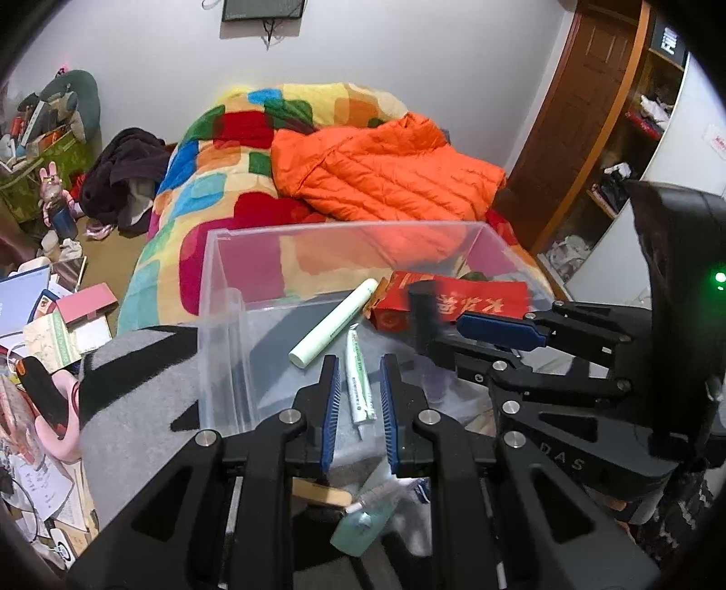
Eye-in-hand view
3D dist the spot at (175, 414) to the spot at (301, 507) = 0.104 m
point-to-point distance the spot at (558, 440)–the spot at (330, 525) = 0.141 m
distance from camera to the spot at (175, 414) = 0.146 m
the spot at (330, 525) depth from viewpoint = 0.126 m
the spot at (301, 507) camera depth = 0.131 m
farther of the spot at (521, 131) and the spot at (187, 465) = The spot at (521, 131)
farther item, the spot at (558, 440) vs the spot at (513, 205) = The spot at (513, 205)
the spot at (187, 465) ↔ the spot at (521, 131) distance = 2.667 m
